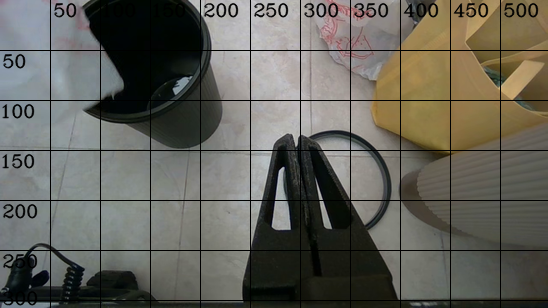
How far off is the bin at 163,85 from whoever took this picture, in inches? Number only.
27.7

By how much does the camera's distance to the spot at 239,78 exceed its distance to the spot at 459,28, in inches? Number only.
12.0

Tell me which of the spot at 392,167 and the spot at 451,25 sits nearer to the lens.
spot at 451,25

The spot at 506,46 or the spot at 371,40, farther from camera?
spot at 371,40

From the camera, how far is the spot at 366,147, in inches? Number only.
26.2

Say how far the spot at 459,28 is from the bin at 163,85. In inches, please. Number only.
25.1

